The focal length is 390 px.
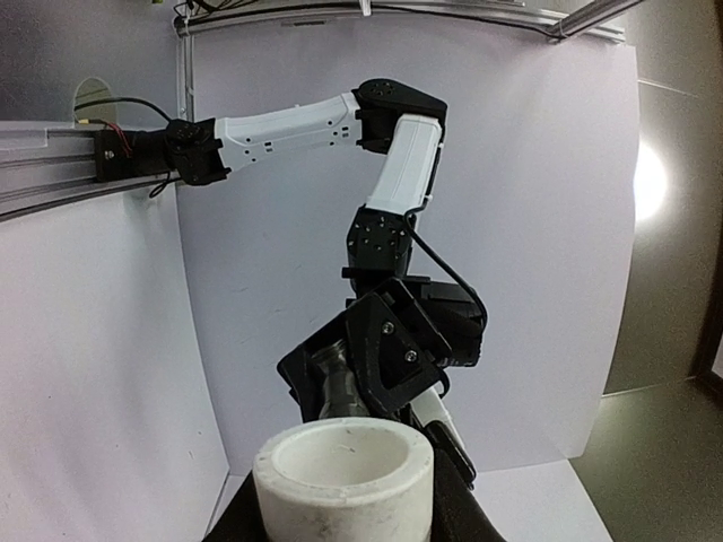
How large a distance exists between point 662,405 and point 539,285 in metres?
0.99

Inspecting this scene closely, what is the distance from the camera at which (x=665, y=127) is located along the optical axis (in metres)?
0.97

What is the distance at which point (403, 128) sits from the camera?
1.441ft

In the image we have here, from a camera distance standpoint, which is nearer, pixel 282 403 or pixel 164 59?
pixel 164 59

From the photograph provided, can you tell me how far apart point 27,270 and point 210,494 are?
657mm

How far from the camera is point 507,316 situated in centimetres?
76.6

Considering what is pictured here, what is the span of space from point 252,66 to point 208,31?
12.3 cm

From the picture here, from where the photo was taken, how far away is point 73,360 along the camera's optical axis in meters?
0.38

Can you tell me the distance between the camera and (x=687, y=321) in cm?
116.5

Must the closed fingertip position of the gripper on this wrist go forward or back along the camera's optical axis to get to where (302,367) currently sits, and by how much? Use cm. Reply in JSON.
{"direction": "forward", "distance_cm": 11.2}

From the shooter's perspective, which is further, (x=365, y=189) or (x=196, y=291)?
(x=196, y=291)

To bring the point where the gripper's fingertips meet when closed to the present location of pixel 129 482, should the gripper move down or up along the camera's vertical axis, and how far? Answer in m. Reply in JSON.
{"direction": "down", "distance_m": 0.258}

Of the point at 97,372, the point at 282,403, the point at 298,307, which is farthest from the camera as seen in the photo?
the point at 282,403

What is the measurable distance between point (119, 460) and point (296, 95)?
662 mm

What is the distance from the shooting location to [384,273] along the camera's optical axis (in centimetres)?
34.4

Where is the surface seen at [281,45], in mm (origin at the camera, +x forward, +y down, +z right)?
(624, -414, -130)

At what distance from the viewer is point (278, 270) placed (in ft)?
2.42

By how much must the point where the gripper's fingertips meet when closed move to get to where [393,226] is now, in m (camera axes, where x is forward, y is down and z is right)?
(0.269, -0.094, 0.036)

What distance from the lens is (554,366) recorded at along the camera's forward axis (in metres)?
0.80

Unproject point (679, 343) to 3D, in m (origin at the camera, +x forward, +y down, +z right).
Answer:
(1.192, 0.295, 1.340)

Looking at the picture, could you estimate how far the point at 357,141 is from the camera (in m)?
0.50

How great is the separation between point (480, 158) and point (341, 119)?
32.4cm

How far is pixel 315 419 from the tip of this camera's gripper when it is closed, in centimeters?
8.1

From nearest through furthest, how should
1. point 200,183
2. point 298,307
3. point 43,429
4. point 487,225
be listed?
point 43,429 → point 200,183 → point 487,225 → point 298,307

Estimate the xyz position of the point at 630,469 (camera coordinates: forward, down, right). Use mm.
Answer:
(846, 584, 822)

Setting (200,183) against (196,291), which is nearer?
(200,183)

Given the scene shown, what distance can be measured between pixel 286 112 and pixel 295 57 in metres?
0.24
